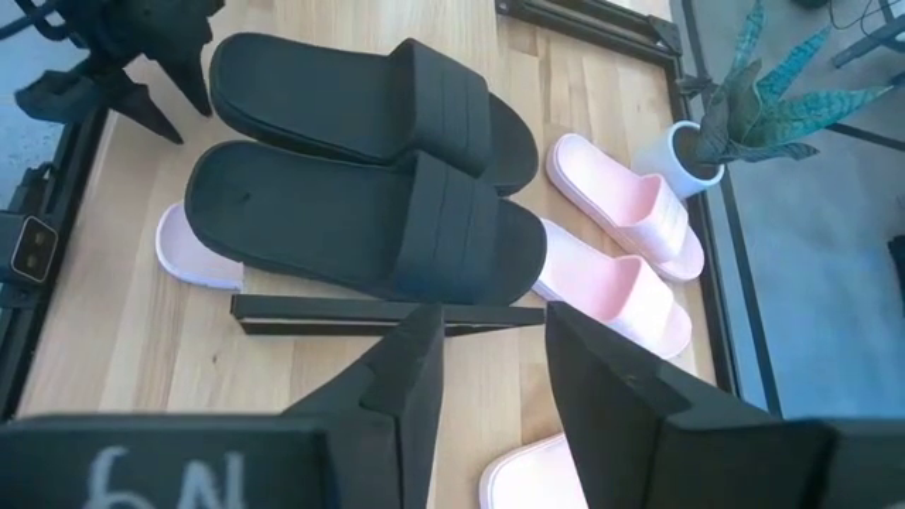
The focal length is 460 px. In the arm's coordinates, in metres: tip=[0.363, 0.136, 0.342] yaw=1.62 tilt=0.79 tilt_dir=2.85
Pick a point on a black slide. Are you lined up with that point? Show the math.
Black slide: at (331, 103)
Where the gripper would land if lowered straight down: (339, 404)
Gap right in the picture ≈ -0.043 m
Gap up in the picture ≈ 0.187 m
Picture right, in the arm's axes = (cos(yaw), sin(yaw)) = (cos(1.62), sin(1.62)) = (-0.049, 0.999)
Picture up, in the arm's axes = (-sin(yaw), cos(yaw)) = (-0.999, -0.049)
Move = gap right · picture right + gap up · picture up = -0.043 · (-0.049, 0.999) + 0.187 · (-0.999, -0.049) = (-0.185, -0.052) m
Goal = tip + move = (0.363, 0.136) + (-0.185, -0.052) = (0.178, 0.084) m
Length of the move = √((-0.185)² + (-0.052)²) = 0.192 m
Lined up (within 0.02 m)? 0.192 ≥ 0.02, so no
